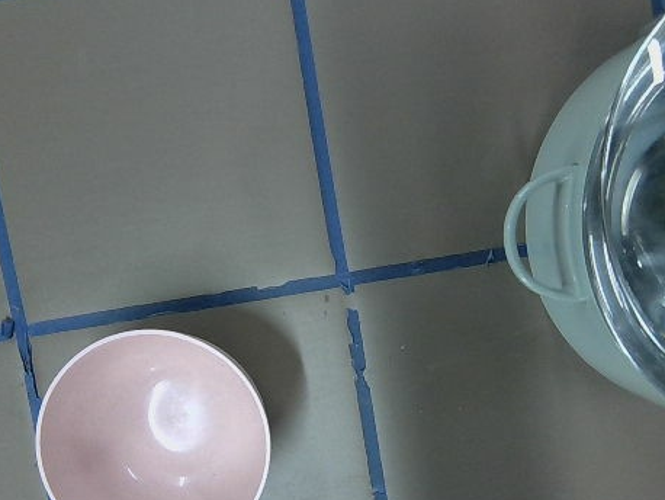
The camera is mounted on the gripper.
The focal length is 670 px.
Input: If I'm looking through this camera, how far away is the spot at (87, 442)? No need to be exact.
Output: The camera is 46 cm from the spot at (87, 442).
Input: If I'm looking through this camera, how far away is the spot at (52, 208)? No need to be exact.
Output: The camera is 49 cm from the spot at (52, 208).
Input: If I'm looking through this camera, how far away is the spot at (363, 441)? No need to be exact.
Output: The camera is 48 cm from the spot at (363, 441).
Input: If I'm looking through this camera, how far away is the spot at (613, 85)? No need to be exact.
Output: The camera is 36 cm from the spot at (613, 85).
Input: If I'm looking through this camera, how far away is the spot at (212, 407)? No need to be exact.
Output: The camera is 47 cm from the spot at (212, 407).
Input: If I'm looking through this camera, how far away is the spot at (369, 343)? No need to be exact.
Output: The camera is 48 cm from the spot at (369, 343).
